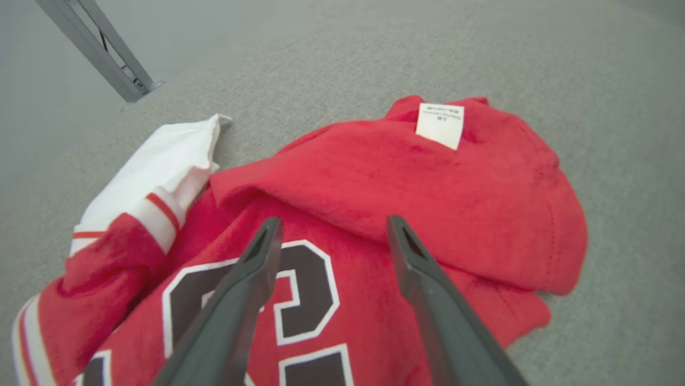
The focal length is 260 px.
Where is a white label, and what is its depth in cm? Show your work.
Pixel: (441, 117)
Opposite edges: (417, 121), (462, 128)
Apparent size = √((462 − 417)² + (128 − 121)²) = 46 px
Real size ≈ 2.6 cm
Distance = focal length × real size / apparent size = 260 × 2.6 / 46 = 14.7 cm
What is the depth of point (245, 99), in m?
0.23
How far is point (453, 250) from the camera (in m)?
0.12
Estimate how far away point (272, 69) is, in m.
0.24
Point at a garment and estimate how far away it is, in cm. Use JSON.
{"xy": [484, 197], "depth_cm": 13.0}
